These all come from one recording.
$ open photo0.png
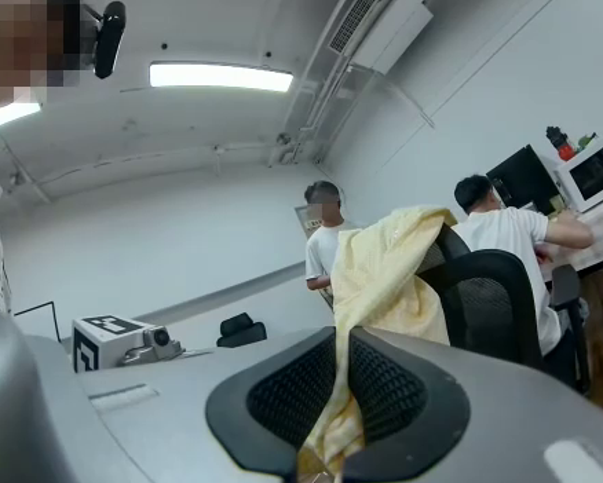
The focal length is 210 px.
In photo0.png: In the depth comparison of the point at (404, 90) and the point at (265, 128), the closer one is the point at (404, 90).
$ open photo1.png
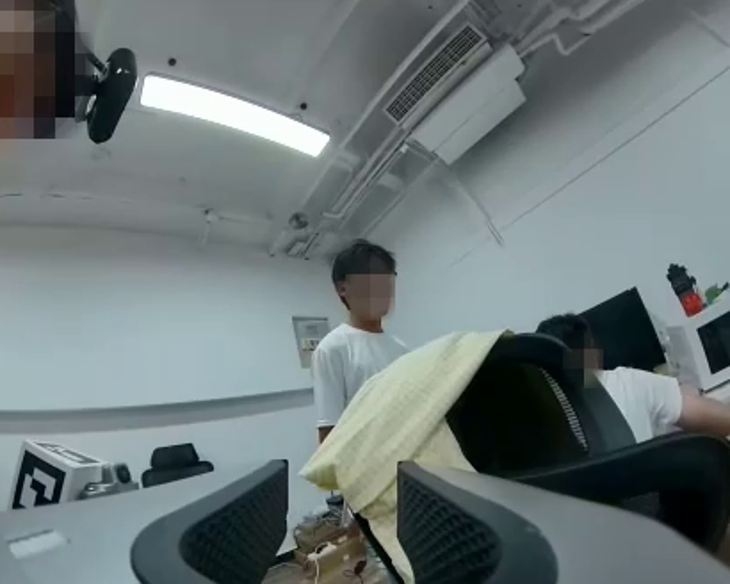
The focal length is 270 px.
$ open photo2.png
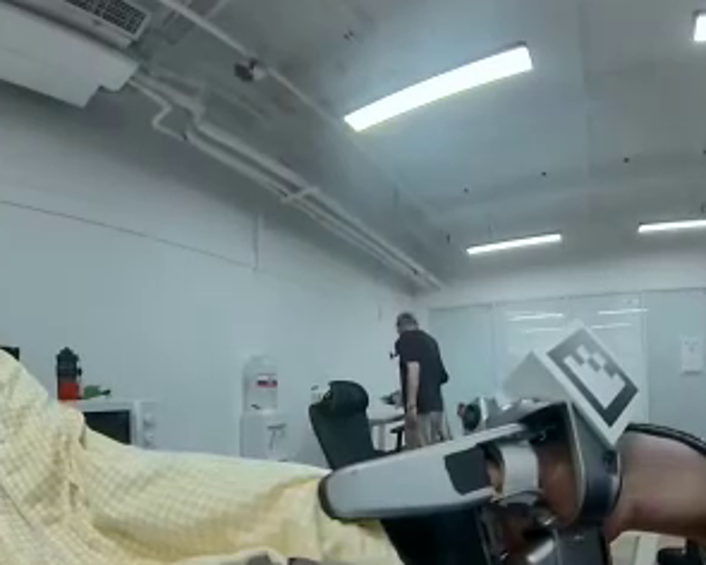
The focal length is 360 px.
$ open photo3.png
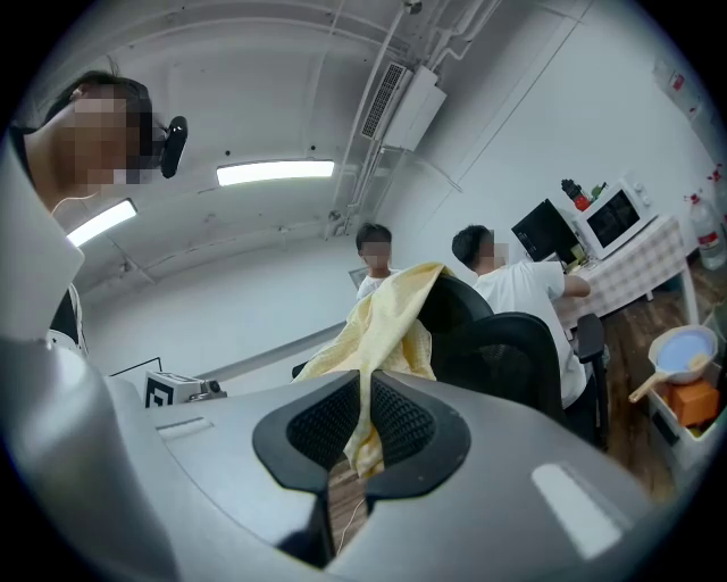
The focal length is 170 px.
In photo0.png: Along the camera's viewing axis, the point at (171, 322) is 212 cm out.
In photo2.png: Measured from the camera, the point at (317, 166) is 398 cm away.
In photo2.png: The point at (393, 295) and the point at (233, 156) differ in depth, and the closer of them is the point at (233, 156).
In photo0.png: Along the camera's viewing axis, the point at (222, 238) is 261 cm out.
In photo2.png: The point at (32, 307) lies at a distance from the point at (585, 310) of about 635 cm.
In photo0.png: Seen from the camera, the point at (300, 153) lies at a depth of 328 cm.
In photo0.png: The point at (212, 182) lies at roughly 282 cm from the camera.
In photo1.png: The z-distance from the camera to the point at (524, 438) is 25 cm.
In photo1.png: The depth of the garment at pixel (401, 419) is 20 cm.
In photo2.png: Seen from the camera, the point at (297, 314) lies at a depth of 374 cm.
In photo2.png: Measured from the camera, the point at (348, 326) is 457 cm away.
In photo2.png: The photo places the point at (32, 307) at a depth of 163 cm.
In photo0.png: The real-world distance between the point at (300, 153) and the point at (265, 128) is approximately 75 cm.
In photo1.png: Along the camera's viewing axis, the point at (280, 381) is 241 cm out.
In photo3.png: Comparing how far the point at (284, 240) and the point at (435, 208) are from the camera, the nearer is the point at (435, 208).
